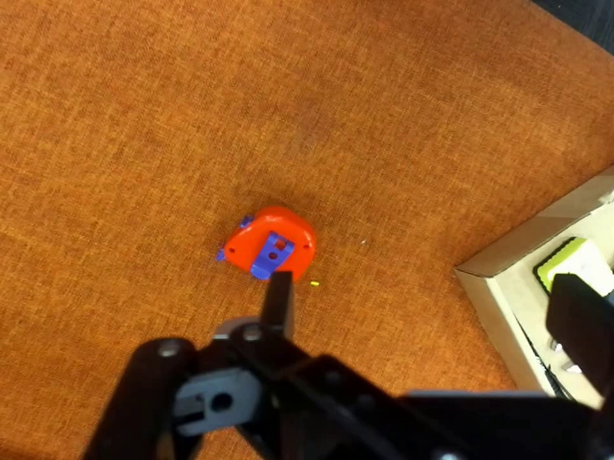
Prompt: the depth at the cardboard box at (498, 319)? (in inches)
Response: 13.9

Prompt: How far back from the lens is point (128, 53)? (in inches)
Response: 13.6

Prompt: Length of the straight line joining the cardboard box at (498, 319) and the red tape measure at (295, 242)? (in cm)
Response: 16.9

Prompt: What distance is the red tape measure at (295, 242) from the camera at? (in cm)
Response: 33.2

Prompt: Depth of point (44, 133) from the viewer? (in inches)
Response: 13.5

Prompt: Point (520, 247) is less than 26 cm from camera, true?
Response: Nope.

